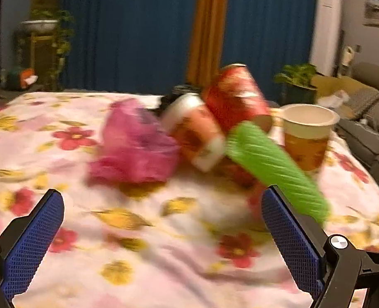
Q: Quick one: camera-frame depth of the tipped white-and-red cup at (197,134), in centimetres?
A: 28.4 cm
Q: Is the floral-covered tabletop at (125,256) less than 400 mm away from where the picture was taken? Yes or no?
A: Yes
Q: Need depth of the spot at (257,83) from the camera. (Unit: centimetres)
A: 304.0 cm
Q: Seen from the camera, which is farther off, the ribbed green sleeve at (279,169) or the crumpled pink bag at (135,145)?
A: The crumpled pink bag
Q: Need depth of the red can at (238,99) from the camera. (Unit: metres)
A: 0.275 m
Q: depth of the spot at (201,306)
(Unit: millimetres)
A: 154 mm
